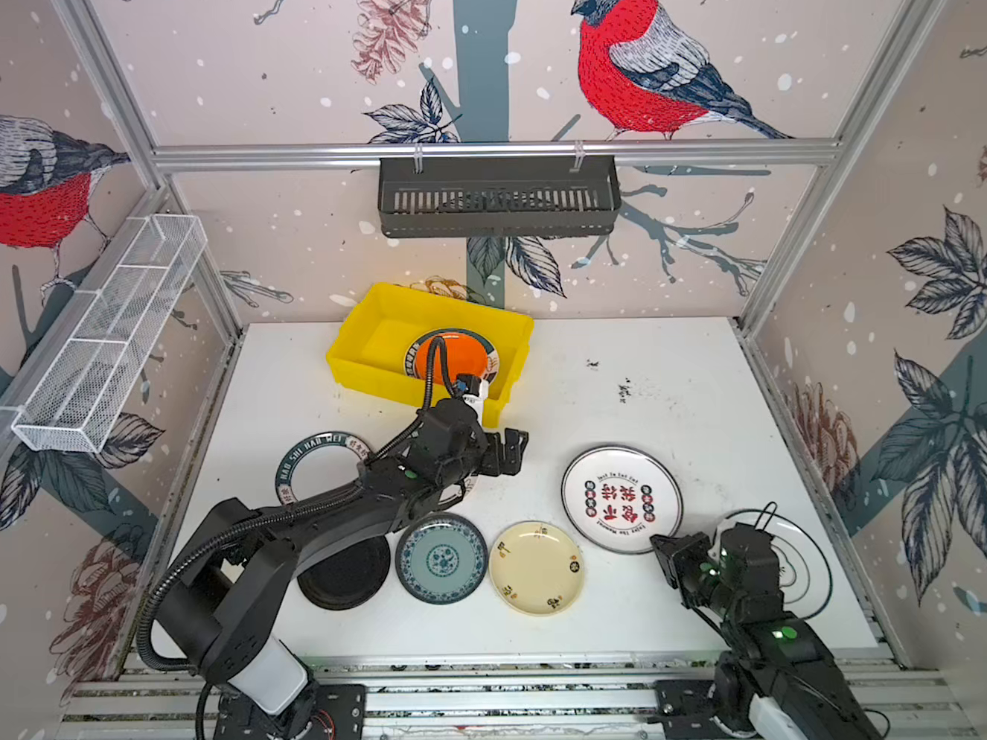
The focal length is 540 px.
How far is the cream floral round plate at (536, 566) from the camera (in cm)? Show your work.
Actual size: about 15.8 cm
Edges: (501, 601), (570, 532)
Size in the image = sqrt((570 - 501)^2 + (601 - 532)^2) = 98 px
Distance from the camera = focal length * actual size / size in the image = 540 * 15.8 / 98 = 87.1 cm
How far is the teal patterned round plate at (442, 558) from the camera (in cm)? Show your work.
Actual size: about 14.7 cm
Edges: (409, 590), (475, 525)
Size in the image = sqrt((475 - 409)^2 + (590 - 525)^2) = 93 px
Distance from the camera = focal length * actual size / size in the image = 540 * 14.7 / 93 = 85.4 cm
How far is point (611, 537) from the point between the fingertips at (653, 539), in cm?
6.8
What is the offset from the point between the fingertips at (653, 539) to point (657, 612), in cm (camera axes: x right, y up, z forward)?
-0.7, -10.2, -3.5
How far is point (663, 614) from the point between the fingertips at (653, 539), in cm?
11.1
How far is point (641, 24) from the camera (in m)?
0.848
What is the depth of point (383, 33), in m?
0.852
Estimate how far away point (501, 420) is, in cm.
107.4
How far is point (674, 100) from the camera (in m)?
0.931
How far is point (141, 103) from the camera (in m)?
0.906
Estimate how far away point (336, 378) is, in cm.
112.4
